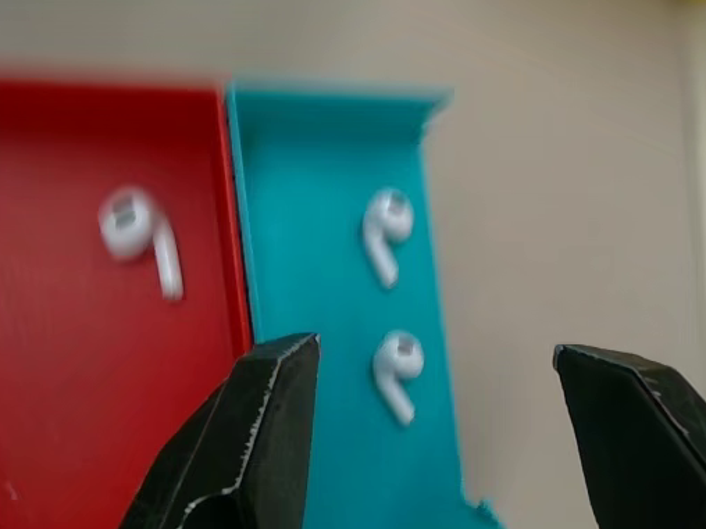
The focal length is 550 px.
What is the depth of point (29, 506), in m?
0.153
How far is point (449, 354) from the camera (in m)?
0.211
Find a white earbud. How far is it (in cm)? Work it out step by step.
Position in the image: (134, 224)
Opposite edges: (110, 198), (181, 293)
Size in pixels = √((181 − 110)² + (293 − 198)²) = 119 px
Physical size ≈ 3.5 cm
Distance = focal length × physical size ÷ size in pixels = 550 × 3.5 ÷ 119 = 16.2 cm
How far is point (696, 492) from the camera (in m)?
0.063
